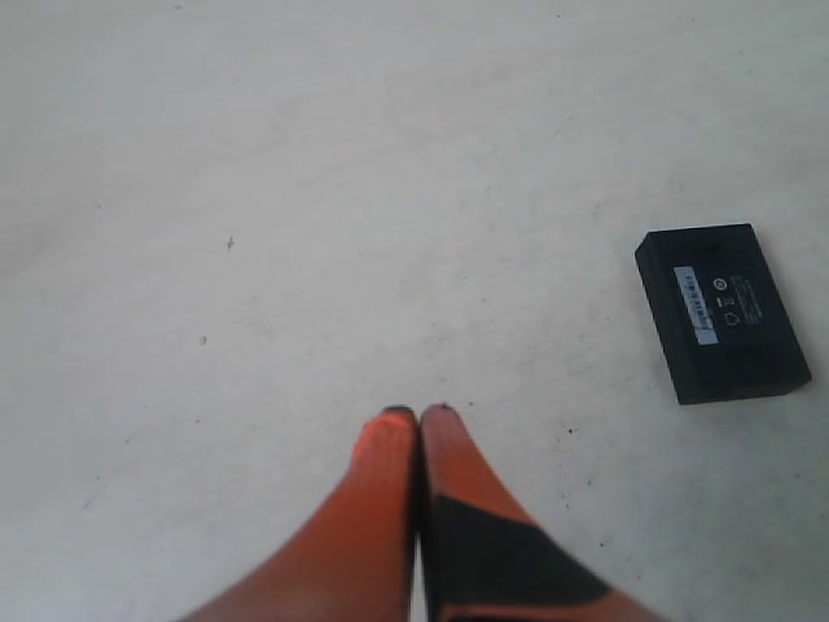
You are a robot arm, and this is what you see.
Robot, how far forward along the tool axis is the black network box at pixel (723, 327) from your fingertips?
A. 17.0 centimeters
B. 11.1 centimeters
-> A
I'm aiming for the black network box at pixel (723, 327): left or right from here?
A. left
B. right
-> B
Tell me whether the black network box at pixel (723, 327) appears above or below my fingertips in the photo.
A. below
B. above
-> B
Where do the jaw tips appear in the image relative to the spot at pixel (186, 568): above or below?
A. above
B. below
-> A
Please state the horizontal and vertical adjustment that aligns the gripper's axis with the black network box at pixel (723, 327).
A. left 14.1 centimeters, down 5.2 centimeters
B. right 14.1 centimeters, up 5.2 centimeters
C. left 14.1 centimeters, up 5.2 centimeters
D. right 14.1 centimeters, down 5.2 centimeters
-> D
